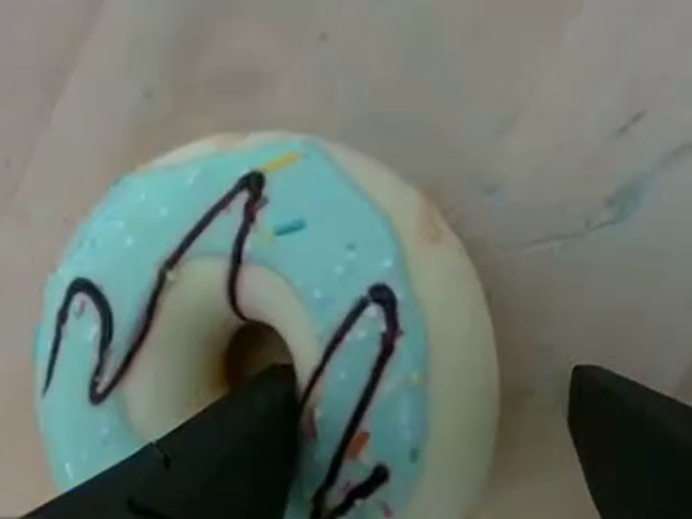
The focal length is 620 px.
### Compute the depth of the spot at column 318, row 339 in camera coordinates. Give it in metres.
Roughly 0.088m from the viewpoint.

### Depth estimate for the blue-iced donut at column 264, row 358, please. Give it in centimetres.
Maybe 10.7cm.

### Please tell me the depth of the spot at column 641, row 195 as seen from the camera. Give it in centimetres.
Approximately 10.0cm.

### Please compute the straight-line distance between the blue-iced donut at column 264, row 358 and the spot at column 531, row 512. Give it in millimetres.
About 53mm.

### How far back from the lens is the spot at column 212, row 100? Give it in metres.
Around 0.124m.

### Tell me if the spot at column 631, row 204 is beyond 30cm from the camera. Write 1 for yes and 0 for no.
0

